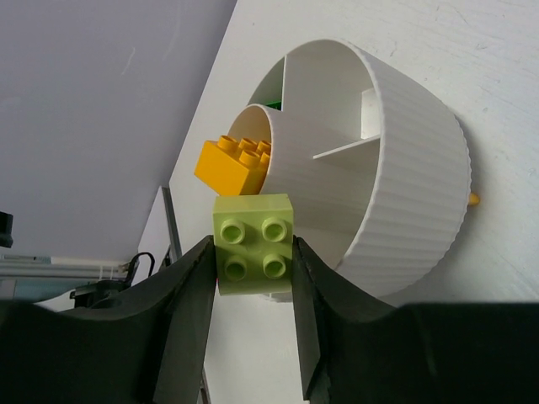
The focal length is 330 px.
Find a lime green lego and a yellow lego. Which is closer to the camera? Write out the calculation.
Lime green lego: at (253, 225), depth ≈ 12.9 cm
Yellow lego: at (232, 167), depth ≈ 15.1 cm
Depths: 12.9 < 15.1
Closer: lime green lego
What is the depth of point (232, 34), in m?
0.544
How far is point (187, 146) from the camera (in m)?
0.666
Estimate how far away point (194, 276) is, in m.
0.099
